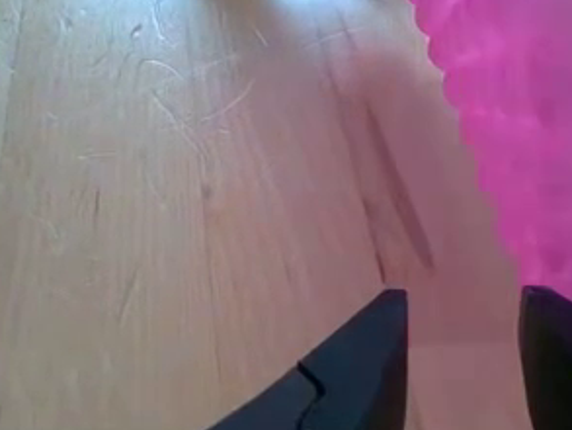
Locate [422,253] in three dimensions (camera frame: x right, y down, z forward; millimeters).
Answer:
(41, 11, 186)

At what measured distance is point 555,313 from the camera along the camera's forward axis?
0.285ft

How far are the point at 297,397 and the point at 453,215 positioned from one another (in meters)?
0.14

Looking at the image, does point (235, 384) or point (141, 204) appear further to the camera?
point (141, 204)

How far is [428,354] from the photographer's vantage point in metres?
0.16

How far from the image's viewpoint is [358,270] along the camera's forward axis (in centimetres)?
17.5

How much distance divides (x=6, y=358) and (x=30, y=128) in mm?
64

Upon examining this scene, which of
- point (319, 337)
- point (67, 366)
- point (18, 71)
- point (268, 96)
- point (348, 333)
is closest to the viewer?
point (348, 333)

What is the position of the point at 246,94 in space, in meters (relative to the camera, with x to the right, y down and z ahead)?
(-0.012, -0.039, 0.207)

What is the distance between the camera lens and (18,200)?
16.0 cm

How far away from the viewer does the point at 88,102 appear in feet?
0.61

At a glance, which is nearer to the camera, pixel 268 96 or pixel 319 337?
pixel 319 337

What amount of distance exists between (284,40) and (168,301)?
0.12 m

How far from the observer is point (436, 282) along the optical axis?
0.18m

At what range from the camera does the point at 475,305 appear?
180mm

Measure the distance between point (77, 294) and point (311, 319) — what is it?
2.16 inches

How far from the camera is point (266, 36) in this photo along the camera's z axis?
0.23m

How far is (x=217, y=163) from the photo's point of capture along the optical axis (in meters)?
0.19

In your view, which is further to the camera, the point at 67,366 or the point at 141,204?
the point at 141,204

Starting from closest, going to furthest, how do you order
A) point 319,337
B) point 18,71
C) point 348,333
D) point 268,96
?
point 348,333 → point 319,337 → point 18,71 → point 268,96

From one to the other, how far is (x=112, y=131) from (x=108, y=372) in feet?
0.23

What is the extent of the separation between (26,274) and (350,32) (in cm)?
15.2

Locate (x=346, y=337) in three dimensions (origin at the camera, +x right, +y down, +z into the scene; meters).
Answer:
(0.008, 0.016, 0.084)
